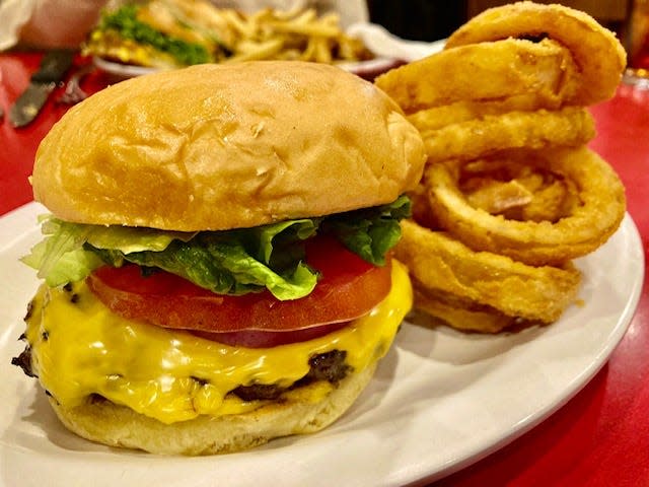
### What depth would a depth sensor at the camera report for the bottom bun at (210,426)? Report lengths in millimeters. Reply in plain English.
The bottom bun at (210,426) lies at roughly 295 millimetres from the camera.

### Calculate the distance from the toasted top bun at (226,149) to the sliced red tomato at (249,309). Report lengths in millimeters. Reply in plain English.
The vector from the toasted top bun at (226,149) to the sliced red tomato at (249,309) has a length of 47 millimetres.

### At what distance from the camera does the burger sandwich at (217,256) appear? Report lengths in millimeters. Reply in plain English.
From where the picture was taken, the burger sandwich at (217,256) is about 286 millimetres away.

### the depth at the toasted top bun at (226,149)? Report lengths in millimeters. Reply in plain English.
The toasted top bun at (226,149) is at a depth of 279 millimetres.

